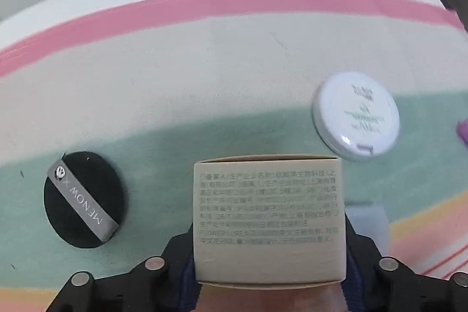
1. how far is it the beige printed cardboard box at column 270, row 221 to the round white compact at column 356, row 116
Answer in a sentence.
The actual distance between the beige printed cardboard box at column 270, row 221 and the round white compact at column 356, row 116 is close to 92 millimeters.
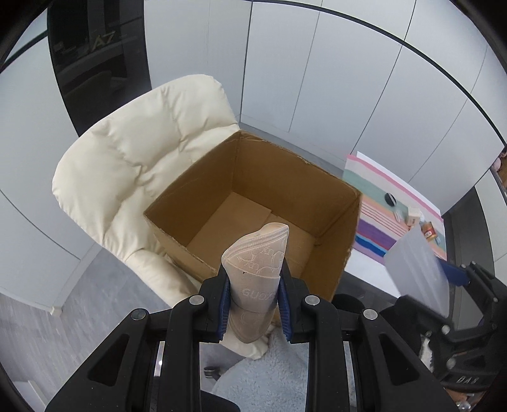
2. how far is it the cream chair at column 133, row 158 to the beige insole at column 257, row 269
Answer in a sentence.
The actual distance between the cream chair at column 133, row 158 and the beige insole at column 257, row 269 is close to 405 millimeters.
